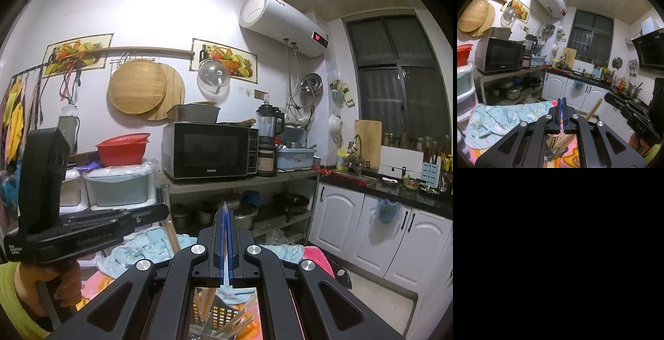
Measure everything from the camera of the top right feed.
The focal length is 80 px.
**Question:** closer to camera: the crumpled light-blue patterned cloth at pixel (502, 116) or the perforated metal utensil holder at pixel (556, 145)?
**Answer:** perforated metal utensil holder

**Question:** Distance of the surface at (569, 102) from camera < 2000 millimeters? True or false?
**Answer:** true

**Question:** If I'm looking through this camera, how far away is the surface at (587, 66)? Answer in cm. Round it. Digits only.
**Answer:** 179

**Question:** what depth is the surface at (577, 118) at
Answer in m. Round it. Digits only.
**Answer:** 0.07

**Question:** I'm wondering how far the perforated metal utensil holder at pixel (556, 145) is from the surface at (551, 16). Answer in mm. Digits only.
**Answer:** 2123

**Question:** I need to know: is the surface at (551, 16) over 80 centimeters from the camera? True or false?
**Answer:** true

